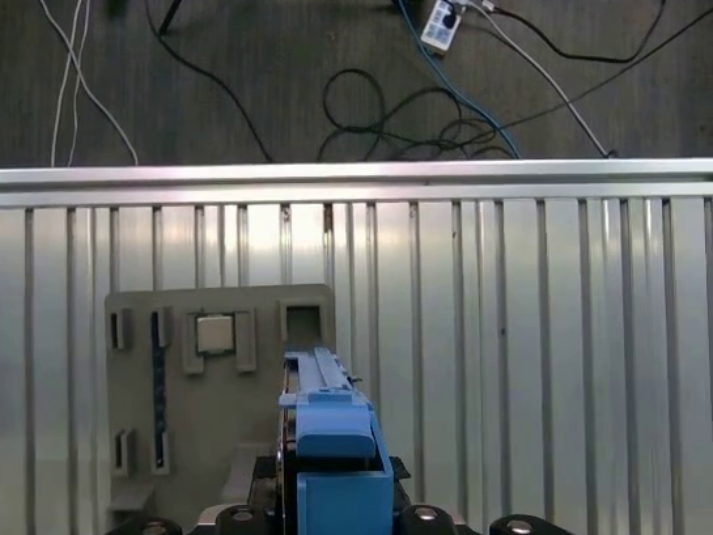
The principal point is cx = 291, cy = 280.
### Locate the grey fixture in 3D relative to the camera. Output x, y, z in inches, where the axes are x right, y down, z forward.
(-2.7, 4.4, 18.5)

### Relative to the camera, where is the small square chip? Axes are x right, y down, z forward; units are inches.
(-2.6, 2.0, 18.2)

